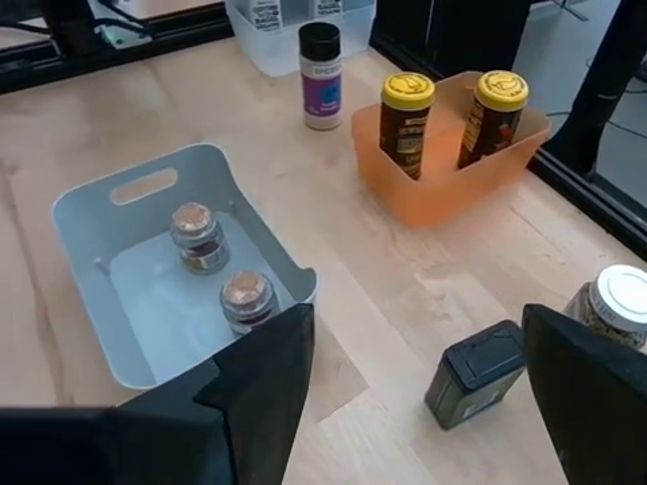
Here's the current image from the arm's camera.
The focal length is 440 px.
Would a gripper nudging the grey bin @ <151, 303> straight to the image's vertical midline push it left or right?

right

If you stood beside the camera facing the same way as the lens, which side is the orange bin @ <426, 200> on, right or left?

right

